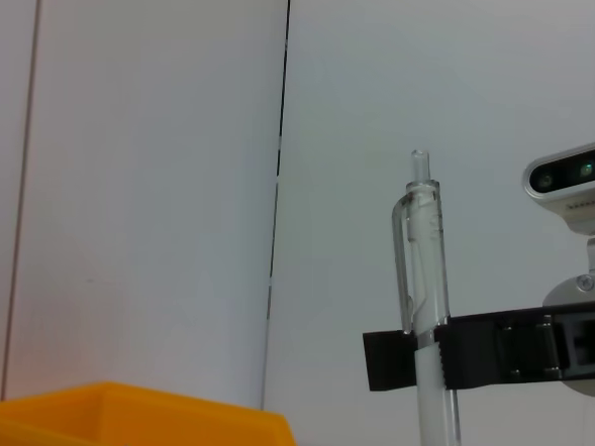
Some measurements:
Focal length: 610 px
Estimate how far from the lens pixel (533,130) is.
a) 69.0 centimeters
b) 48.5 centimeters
a
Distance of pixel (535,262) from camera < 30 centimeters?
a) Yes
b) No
b
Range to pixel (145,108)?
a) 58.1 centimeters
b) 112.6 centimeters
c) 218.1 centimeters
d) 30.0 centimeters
a
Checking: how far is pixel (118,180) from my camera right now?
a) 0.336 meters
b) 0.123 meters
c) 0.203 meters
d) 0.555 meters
d
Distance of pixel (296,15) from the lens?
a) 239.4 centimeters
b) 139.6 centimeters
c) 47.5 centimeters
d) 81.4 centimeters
d
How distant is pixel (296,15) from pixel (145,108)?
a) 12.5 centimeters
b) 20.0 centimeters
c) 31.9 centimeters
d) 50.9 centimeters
c
